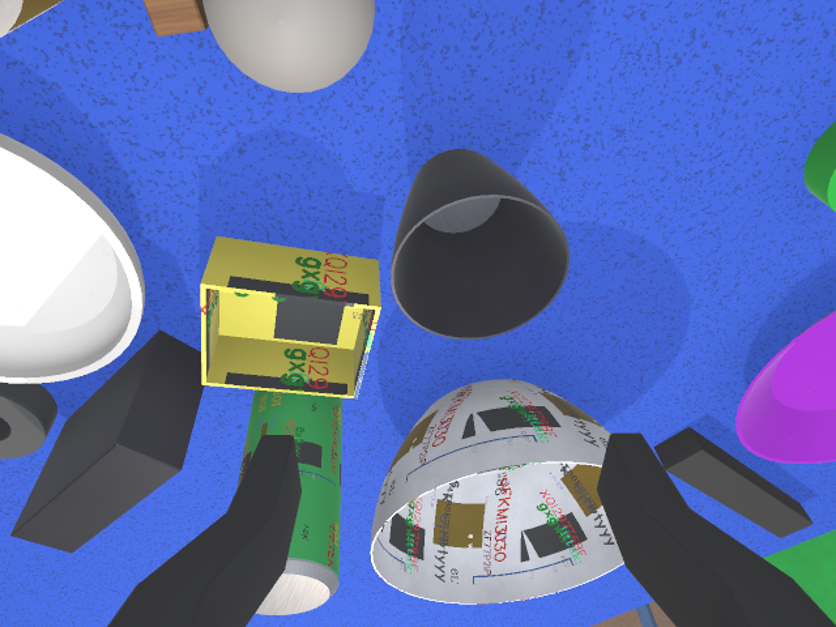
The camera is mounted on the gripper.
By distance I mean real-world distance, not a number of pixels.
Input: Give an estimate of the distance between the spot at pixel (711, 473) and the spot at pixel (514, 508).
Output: 159 mm
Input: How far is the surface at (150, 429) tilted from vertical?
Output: 0°
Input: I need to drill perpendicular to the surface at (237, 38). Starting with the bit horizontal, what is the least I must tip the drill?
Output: 54°
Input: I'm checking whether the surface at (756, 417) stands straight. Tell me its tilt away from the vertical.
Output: 56°
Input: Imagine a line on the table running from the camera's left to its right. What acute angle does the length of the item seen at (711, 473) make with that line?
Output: 41°
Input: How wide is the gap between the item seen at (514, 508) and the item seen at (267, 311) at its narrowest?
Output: 47 mm
